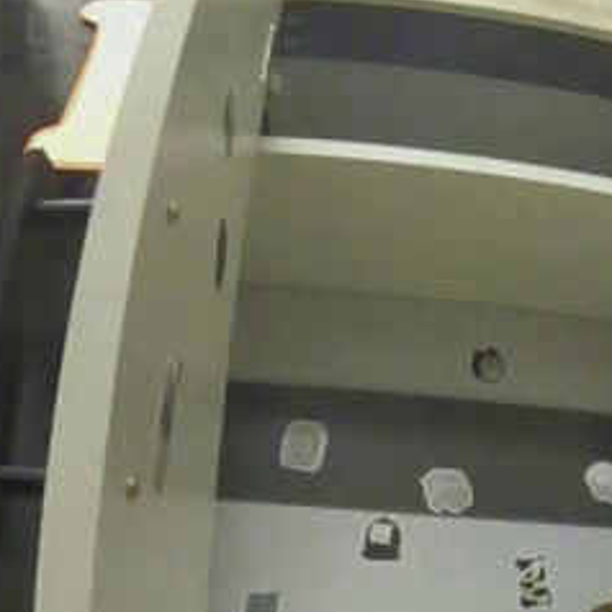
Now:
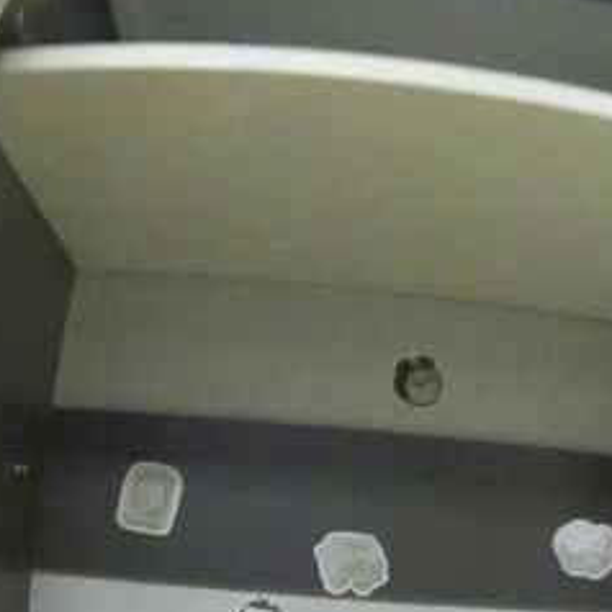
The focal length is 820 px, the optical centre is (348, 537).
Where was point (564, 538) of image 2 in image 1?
[593, 474]
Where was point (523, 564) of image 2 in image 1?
[565, 492]
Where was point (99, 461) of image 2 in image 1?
[266, 419]
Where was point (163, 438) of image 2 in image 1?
[312, 403]
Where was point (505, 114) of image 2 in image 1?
[561, 198]
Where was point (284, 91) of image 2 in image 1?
[430, 180]
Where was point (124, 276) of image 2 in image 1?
[281, 288]
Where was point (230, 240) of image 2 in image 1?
[364, 267]
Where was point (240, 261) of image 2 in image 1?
[366, 280]
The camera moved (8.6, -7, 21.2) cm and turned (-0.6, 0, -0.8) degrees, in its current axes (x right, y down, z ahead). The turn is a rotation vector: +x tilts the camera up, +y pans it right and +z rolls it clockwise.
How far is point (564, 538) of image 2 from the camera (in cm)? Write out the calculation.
Match in image 1: (593, 474)
Lens distortion: too large to triangulate
Depth by eye ≈ 51.5 cm
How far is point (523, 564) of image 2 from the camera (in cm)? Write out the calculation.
Match in image 1: (565, 492)
Lens distortion: too large to triangulate
Depth by eye ≈ 51.4 cm
